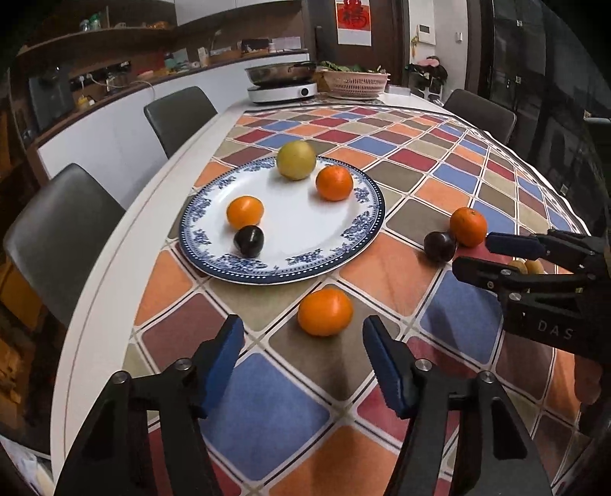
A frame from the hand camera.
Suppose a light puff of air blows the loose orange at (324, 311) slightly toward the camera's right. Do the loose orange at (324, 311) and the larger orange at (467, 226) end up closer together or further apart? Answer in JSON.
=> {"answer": "closer together"}
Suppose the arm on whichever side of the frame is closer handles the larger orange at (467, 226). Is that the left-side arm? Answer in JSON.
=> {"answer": "no"}
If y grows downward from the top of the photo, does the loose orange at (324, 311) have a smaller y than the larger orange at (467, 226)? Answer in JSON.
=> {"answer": "no"}
